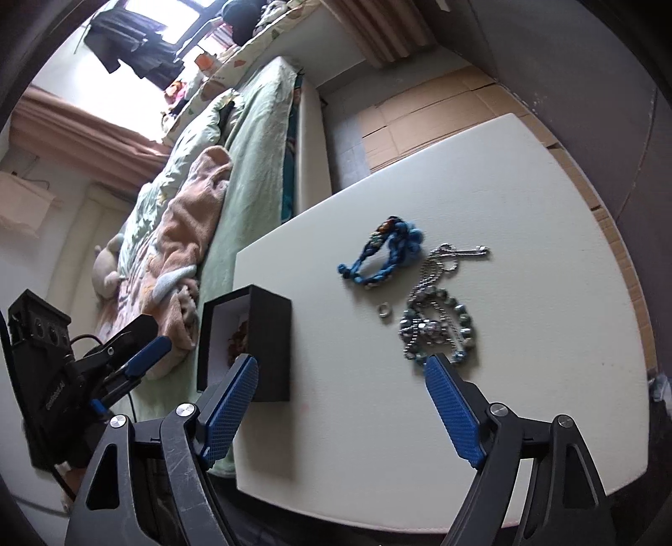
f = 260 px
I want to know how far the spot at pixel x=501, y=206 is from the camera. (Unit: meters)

That's 0.178 meters.

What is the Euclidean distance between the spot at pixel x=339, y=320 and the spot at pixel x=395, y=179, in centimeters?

Roughly 15.7 centimeters in a straight line.

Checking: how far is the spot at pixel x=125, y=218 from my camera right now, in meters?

Approximately 1.667 meters.

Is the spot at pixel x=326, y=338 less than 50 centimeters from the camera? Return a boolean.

true

